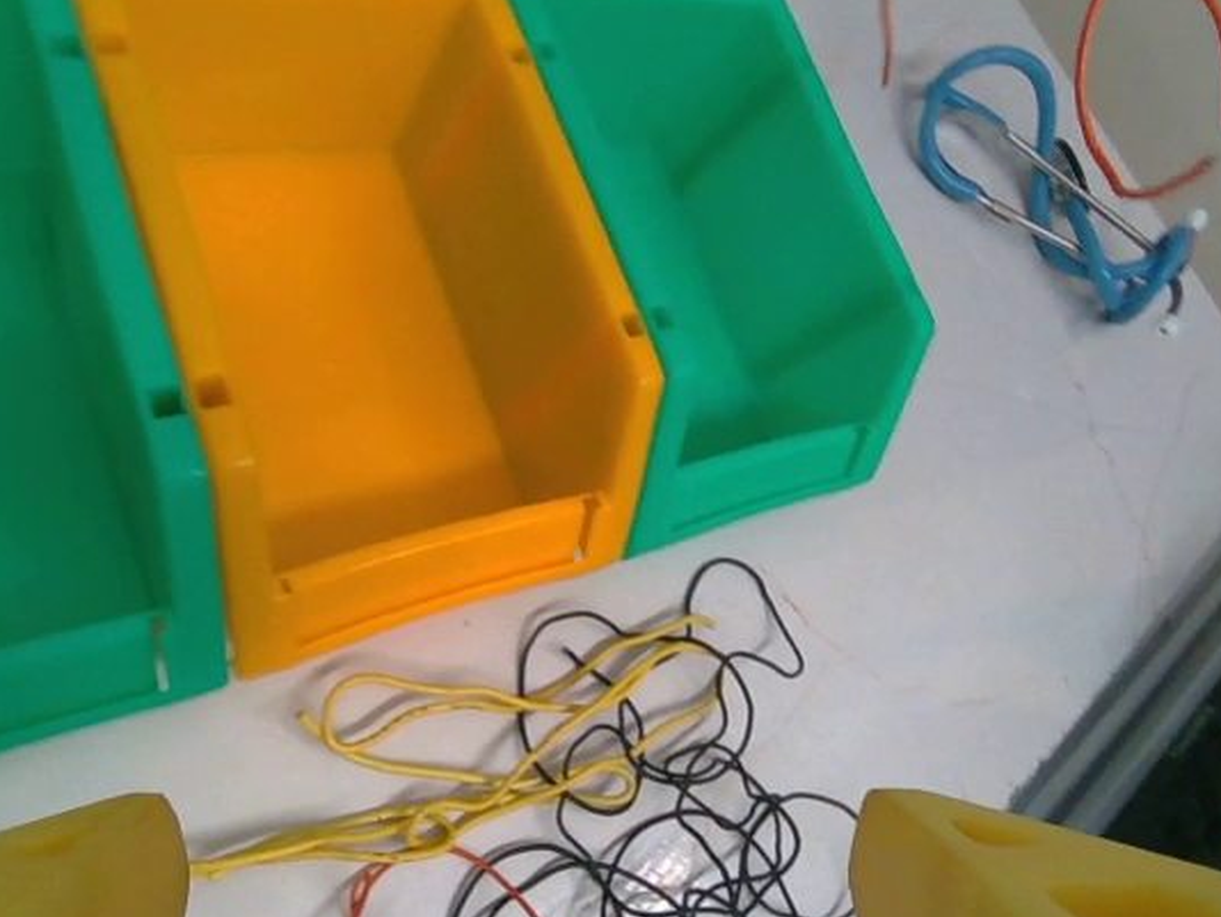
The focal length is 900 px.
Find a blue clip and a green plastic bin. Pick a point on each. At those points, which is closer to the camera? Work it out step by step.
Blue clip: at (1128, 286), depth ≈ 47.6 cm
Green plastic bin: at (783, 305), depth ≈ 32.8 cm
Compare the depths: 32.8 < 47.6
Closer: green plastic bin
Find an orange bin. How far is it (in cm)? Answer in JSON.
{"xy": [426, 380], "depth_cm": 30.0}
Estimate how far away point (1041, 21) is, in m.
0.612
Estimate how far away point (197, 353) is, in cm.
19.1
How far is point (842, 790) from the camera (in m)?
0.327
